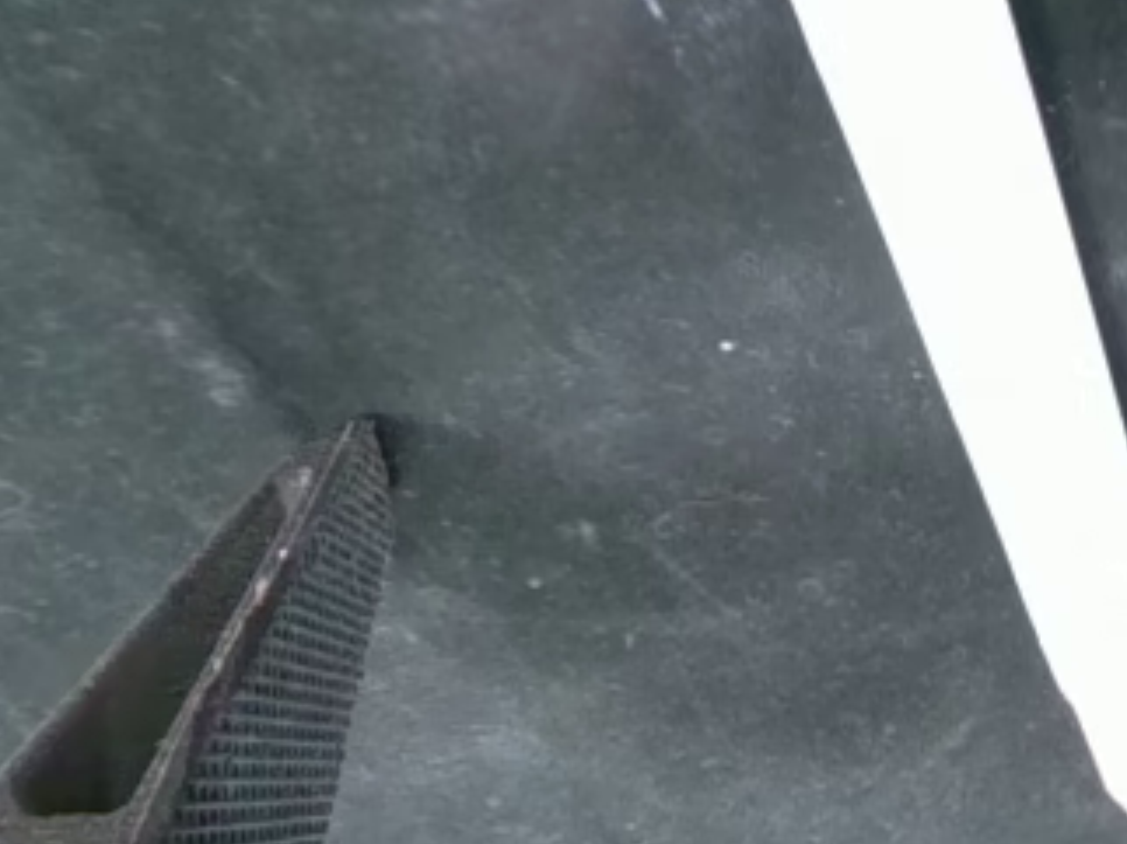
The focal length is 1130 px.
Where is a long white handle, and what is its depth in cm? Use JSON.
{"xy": [1016, 313], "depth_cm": 11.1}
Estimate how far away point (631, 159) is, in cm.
9.7
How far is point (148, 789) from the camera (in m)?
0.072
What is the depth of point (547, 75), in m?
0.092
